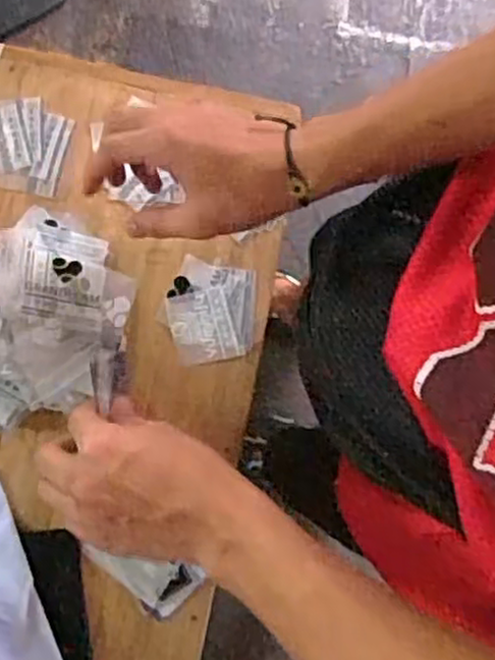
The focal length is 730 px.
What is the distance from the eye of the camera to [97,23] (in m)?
1.42

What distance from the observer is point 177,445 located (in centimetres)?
46.0

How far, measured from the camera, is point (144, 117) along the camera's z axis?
46.3 centimetres

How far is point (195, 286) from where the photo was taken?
1.854ft

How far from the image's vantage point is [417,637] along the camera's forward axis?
385mm

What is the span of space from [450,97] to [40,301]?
1.001ft

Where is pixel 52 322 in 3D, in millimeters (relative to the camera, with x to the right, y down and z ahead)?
(-143, -6, 521)

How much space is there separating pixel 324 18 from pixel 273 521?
4.298 feet

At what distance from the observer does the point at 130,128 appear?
1.518ft

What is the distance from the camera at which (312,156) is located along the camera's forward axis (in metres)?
0.45

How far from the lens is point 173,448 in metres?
0.46

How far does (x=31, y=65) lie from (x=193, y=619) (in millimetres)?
444

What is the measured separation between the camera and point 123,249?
56.0 cm

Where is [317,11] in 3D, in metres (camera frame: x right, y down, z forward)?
(0.145, -0.669, 1.500)

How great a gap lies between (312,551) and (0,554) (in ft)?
0.73

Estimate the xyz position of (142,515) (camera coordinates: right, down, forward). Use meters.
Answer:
(-0.064, 0.106, 0.442)
